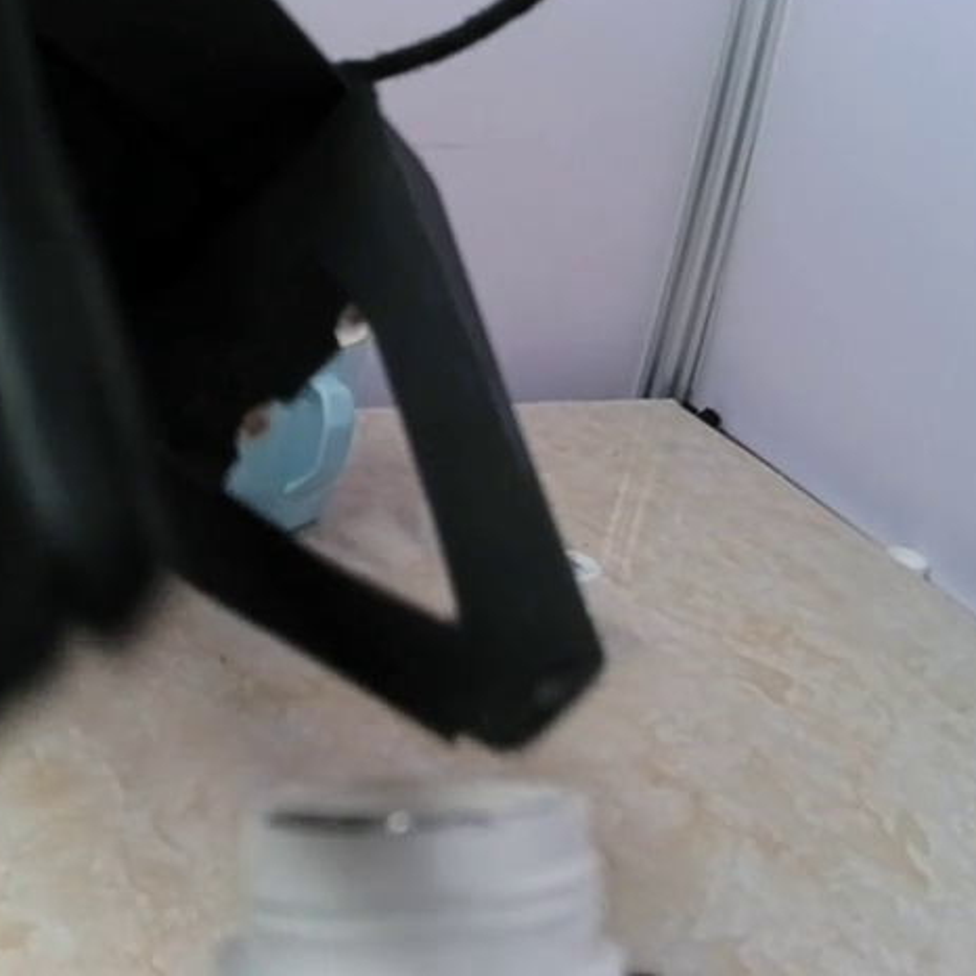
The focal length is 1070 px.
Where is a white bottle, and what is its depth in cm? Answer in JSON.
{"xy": [378, 880], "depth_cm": 5.9}
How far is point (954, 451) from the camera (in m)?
0.660
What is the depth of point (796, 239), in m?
0.778
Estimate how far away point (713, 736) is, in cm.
46.6
